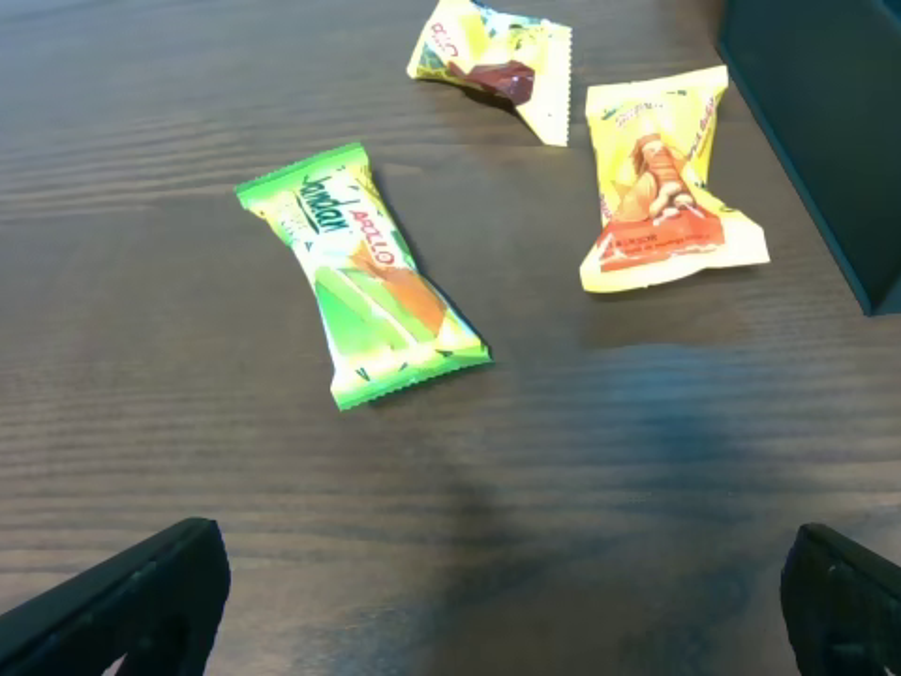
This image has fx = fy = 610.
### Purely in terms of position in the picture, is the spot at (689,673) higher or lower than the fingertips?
In the picture, the spot at (689,673) appears lower than the fingertips.

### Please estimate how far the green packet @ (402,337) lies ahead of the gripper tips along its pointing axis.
Around 12.0 cm forward.

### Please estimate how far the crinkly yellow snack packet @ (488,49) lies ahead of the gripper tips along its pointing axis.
Around 25.2 cm forward.

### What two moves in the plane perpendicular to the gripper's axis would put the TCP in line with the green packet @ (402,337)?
Go 3.3 cm left and 2.1 cm down.

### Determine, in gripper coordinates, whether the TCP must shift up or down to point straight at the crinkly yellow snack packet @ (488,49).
Shift up.

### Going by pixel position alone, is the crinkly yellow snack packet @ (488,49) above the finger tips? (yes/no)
Yes.

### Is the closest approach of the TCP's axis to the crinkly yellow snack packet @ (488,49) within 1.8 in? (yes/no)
No.

